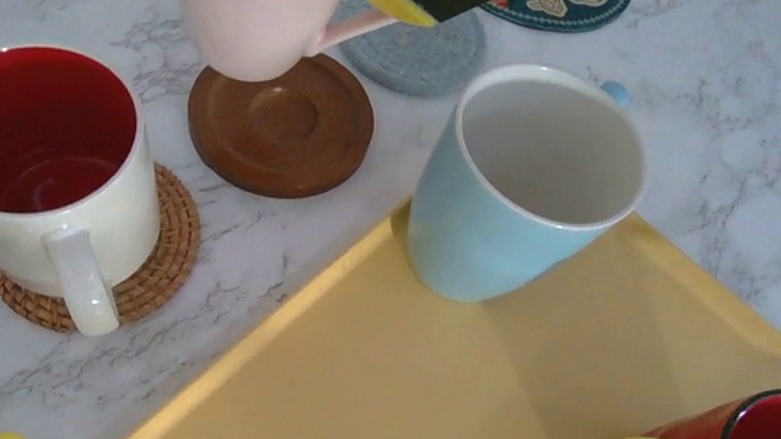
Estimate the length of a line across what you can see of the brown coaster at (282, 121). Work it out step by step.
Real size ≈ 10.9 cm
Edge pixels: (191, 140), (373, 119)
Size in the image = √((373 - 191)² + (140 - 119)²) = 183 px
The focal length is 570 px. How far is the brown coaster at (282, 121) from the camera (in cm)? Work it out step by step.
Depth = focal length · real size / size in the image = 570 · 10.9 / 183 = 34.0 cm
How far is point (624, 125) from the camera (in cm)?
23.9
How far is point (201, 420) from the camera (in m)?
0.263
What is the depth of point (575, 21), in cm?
42.0
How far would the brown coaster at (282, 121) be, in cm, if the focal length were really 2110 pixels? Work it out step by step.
Depth = focal length · real size / size in the image = 2110 · 10.9 / 183 = 125.7 cm
